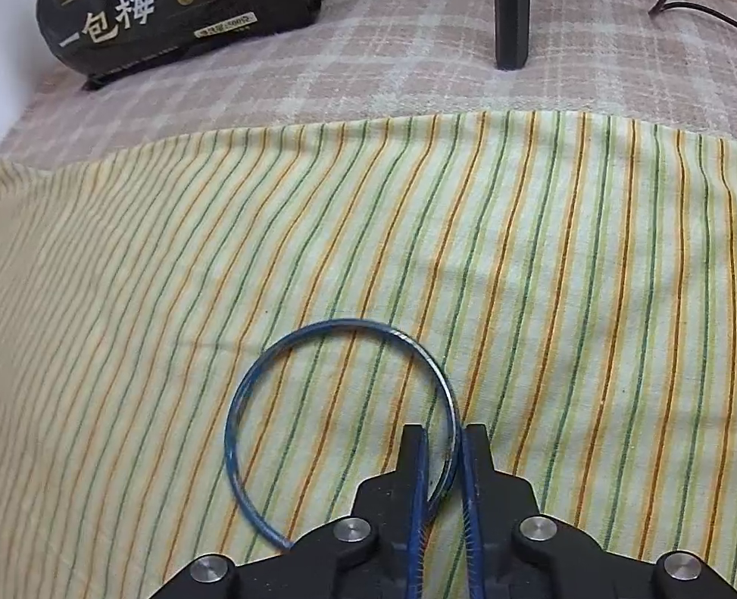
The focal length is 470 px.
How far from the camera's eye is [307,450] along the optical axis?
0.414 ft

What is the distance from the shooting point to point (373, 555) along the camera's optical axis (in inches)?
2.79

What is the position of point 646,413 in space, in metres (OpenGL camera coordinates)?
(0.072, -0.030, -0.103)

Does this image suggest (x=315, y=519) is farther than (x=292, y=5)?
No

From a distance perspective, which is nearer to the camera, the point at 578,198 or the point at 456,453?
the point at 456,453

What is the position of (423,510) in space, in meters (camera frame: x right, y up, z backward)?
(0.010, -0.042, -0.086)

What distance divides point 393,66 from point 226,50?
0.135 metres

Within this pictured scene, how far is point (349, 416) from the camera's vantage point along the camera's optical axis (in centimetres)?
12.7

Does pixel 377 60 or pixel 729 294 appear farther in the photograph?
pixel 377 60

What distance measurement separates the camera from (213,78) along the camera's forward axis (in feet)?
0.822

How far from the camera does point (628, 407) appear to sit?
0.105 metres

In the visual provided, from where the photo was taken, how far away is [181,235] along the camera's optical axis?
0.602 ft

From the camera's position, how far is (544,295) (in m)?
0.127

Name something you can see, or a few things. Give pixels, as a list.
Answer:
- thin bangle [332, 399]

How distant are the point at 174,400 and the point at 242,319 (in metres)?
0.037

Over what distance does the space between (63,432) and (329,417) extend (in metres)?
0.122

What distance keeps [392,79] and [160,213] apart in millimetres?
121

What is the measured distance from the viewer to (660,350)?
109 millimetres
